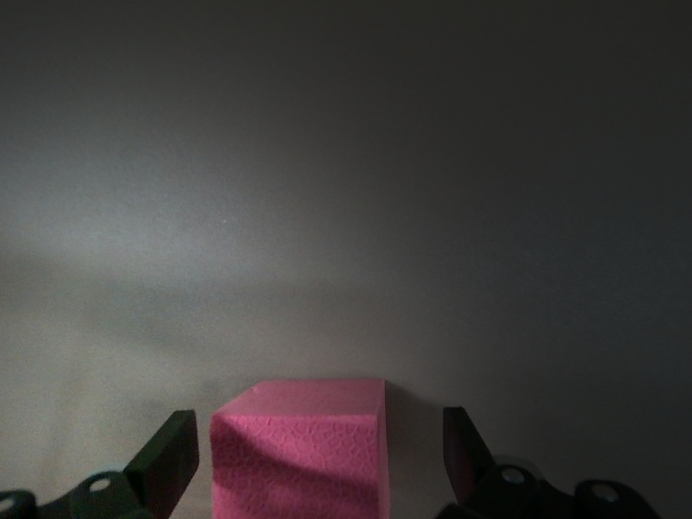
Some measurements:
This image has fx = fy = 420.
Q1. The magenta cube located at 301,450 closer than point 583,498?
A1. no

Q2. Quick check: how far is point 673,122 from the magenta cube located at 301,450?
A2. approx. 0.217 meters

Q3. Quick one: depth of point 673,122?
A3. approx. 0.193 meters

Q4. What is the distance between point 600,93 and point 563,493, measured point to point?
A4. approx. 0.180 meters

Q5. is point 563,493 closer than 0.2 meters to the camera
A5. yes

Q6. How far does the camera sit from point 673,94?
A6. approx. 0.194 meters

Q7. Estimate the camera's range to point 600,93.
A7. approx. 0.198 meters

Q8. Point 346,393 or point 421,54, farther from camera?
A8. point 421,54

